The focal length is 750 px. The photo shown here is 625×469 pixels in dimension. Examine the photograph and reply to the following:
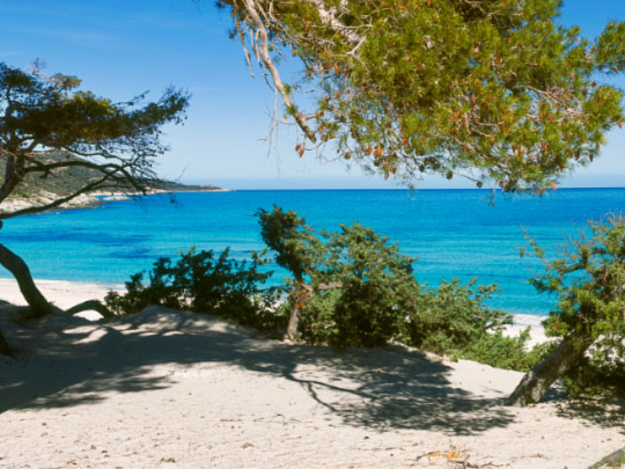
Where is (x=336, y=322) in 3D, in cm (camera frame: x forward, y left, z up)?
(1127, -40, -131)

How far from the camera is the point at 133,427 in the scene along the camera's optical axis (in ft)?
21.9

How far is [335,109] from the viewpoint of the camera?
15.5 feet

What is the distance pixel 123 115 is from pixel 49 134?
3.09ft

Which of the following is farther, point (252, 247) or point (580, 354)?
point (252, 247)

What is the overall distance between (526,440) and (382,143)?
3349 millimetres

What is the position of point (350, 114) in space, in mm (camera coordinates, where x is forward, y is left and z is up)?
(4688, -250, 752)

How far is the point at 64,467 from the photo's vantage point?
17.6ft

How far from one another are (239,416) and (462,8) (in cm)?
429

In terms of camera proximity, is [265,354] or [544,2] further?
[265,354]

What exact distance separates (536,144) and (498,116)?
0.29m

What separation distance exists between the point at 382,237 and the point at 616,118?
7.23 metres

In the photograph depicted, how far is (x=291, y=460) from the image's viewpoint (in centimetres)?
571

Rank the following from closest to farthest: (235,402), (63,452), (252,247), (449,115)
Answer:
(449,115) → (63,452) → (235,402) → (252,247)

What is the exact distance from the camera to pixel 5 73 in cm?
1028

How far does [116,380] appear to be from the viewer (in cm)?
878

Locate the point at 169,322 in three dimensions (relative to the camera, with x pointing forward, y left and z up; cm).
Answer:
(1249, 219, -139)

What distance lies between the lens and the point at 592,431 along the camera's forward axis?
23.0 ft

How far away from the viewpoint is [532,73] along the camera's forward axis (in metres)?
4.63

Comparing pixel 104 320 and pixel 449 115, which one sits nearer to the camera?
pixel 449 115

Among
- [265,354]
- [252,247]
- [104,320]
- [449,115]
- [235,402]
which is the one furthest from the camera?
[252,247]

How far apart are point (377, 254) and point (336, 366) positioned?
6.13ft

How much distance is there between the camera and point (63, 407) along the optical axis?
742cm
